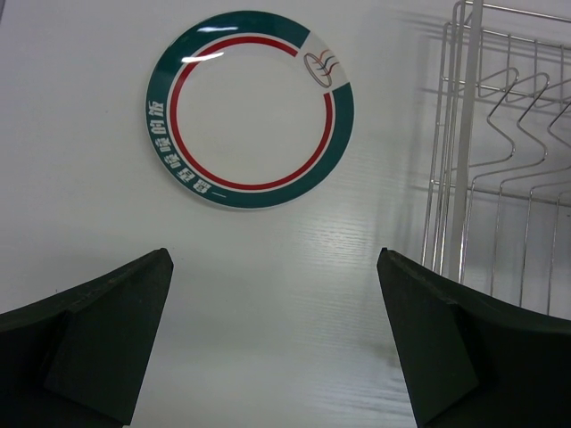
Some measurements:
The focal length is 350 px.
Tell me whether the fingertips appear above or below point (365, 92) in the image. below
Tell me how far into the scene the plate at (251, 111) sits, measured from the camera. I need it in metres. 0.348
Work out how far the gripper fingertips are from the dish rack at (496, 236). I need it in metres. 0.301
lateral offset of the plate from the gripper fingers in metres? left: 0.029
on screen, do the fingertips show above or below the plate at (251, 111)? below
